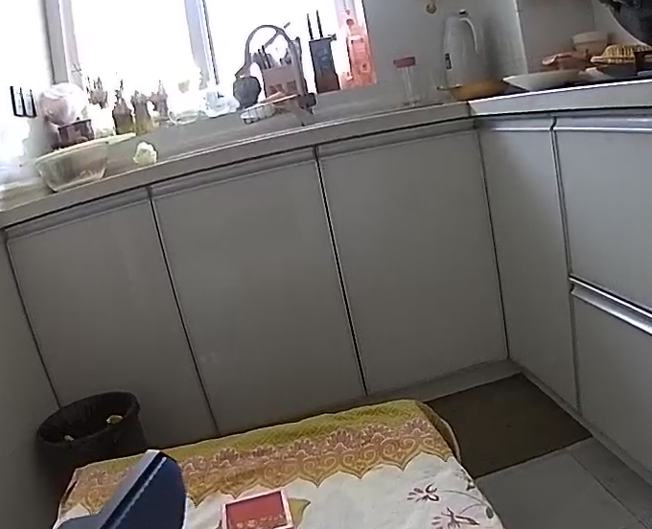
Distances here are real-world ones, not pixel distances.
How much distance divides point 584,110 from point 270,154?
72.5 cm

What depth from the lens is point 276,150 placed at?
1369 millimetres

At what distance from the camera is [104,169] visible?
1.57 metres

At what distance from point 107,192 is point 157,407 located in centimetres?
55.2

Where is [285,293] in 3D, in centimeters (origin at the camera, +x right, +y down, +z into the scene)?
(-10.0, 7.0, 144.0)

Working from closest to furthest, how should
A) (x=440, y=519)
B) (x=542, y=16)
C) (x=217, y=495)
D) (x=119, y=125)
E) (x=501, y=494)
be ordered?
(x=440, y=519)
(x=217, y=495)
(x=501, y=494)
(x=542, y=16)
(x=119, y=125)

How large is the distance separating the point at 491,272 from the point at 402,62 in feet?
2.60

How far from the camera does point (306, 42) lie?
1870mm

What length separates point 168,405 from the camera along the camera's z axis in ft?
4.78

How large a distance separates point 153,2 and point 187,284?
3.686 ft

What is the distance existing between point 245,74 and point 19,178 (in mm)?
814

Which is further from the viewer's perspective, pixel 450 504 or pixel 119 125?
pixel 119 125

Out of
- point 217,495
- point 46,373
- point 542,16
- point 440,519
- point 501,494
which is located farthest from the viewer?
point 542,16

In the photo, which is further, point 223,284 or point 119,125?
point 119,125

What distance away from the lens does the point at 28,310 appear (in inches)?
53.62

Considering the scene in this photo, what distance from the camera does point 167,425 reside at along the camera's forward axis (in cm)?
146.7

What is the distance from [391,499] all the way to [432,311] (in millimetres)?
823

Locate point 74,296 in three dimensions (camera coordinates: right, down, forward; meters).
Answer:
(-0.627, 0.072, 1.372)

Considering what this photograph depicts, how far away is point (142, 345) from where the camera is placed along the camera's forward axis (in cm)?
141.8

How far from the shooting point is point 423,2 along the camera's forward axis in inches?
72.92

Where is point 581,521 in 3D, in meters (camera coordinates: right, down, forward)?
(0.473, 0.493, 0.973)

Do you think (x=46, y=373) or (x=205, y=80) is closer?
(x=46, y=373)

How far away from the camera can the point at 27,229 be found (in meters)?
1.32
